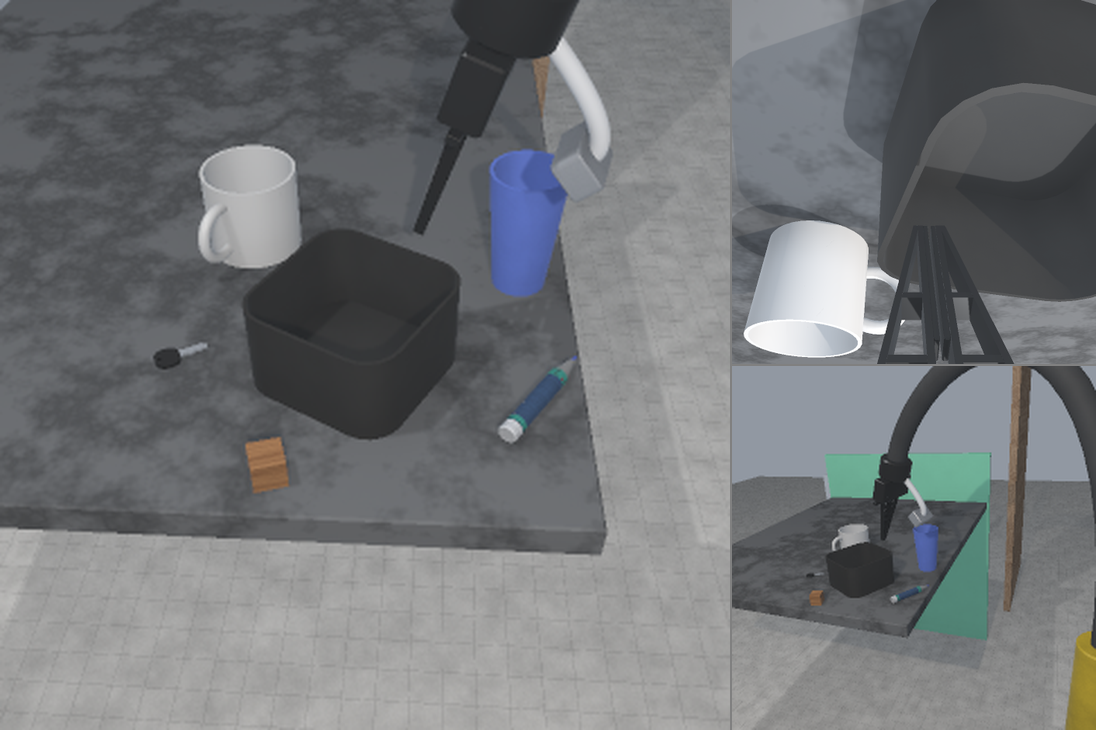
distance from camera to the bin at pixel (1021, 154) (cm) = 23.2
farther item, the surface at (938, 58) vs the mug at pixel (813, 291) = mug at pixel (813, 291)
d(the bin at pixel (1021, 154), the surface at (948, 42)) (cm) = 11.6
